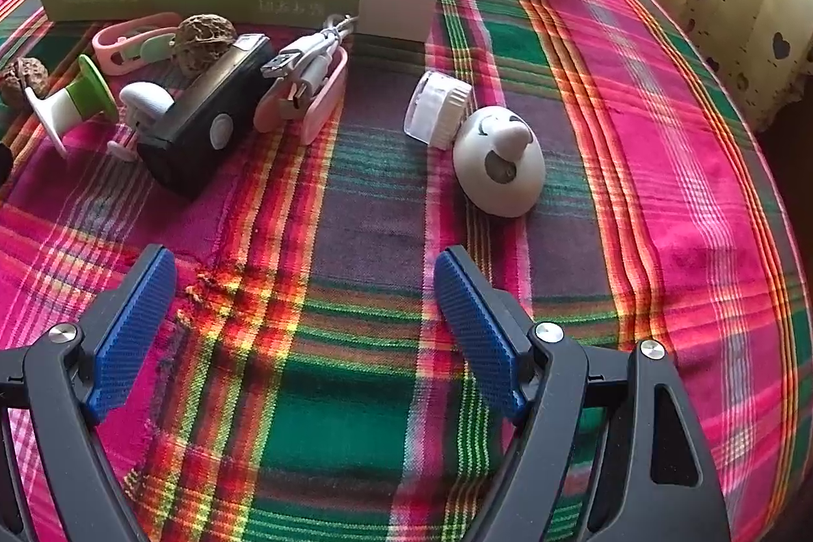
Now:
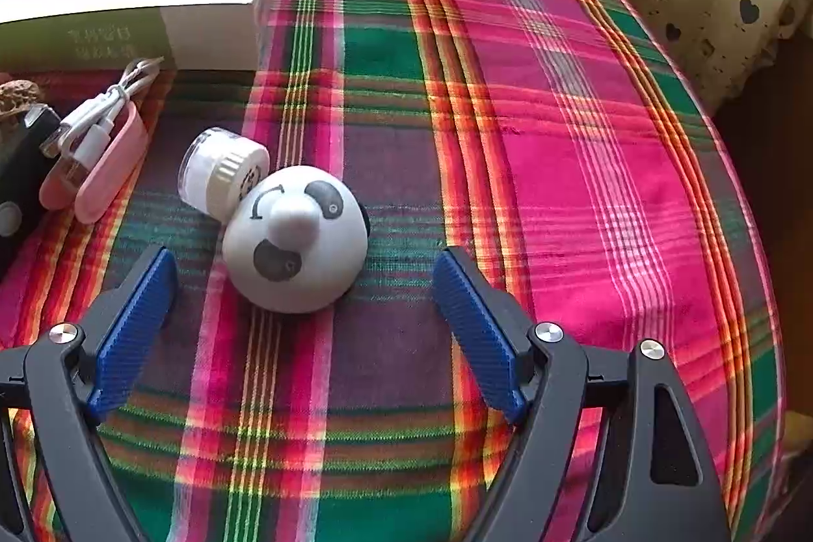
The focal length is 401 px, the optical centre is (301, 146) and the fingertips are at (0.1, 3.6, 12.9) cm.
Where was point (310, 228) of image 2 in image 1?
[524, 144]
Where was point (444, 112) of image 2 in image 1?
[568, 91]
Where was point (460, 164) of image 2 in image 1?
[586, 128]
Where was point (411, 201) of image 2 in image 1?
[560, 149]
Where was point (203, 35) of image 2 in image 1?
[389, 5]
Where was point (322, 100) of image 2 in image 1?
[483, 70]
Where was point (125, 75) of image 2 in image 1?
[332, 24]
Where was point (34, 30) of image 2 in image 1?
out of view
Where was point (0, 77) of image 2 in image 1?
[167, 16]
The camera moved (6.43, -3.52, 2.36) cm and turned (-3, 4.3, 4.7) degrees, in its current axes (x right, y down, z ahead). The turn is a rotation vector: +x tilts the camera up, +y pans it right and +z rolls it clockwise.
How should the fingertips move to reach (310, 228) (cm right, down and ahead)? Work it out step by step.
In image 1: (524, 144)
Lens distortion: too large to triangulate
Estimated depth ≈ 10.4 cm
Right of the camera = (x − centre x) × depth / focal length = (310 − 301) × 10.4 / 401 = 0.2 cm
Down from the camera = (y − centre y) × depth / focal length = (228 − 146) × 10.4 / 401 = 2.1 cm
Offset = (right, down, depth) − fingertips = (0.2, 2.1, 10.4) − (0.1, 3.6, 12.9) = (0.1, -1.5, -2.5) cm
Between the fingers? no
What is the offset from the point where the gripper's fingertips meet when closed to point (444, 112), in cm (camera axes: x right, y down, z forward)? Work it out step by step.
In image 1: (568, 91)
Lens distortion: too large to triangulate
Estimated depth ≈ 16.0 cm
Right of the camera ≈ 6.0 cm
Down from the camera ≈ -1.4 cm
Offset = (right, down, depth) − fingertips = (6.0, -1.4, 16.0) − (0.1, 3.6, 12.9) = (5.9, -5.0, 3.1) cm
Between the fingers? no
